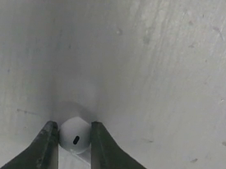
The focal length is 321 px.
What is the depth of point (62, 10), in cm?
13.1
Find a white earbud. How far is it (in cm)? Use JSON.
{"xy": [76, 131], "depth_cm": 14.6}
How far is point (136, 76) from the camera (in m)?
0.142
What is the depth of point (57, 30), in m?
0.135
